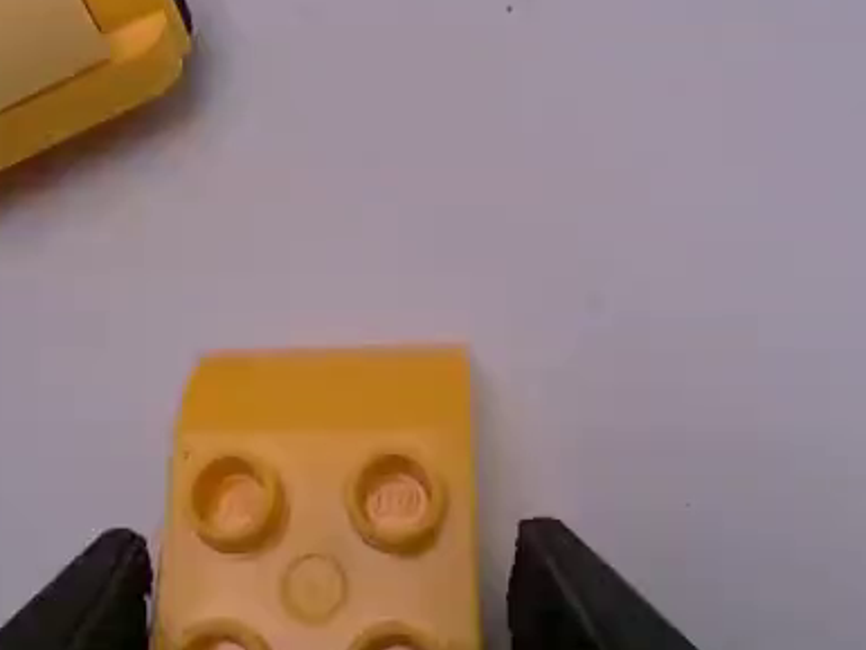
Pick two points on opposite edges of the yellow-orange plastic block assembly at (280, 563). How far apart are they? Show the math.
Physical size ~ 3.1 cm
Edge pixels: (160, 563), (475, 563)
Size in pixels = 475 - 160 = 315 px
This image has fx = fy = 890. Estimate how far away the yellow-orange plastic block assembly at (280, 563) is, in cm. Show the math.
Distance from the camera = focal length * physical size / size in pixels = 890 * 3.1 / 315 = 8.8 cm
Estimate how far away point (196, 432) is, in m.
0.09
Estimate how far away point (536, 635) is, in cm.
8.5
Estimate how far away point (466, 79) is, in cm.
13.8
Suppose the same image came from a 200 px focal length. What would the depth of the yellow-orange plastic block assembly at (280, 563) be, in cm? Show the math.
Distance from the camera = focal length * physical size / size in pixels = 200 * 3.1 / 315 = 2.0 cm
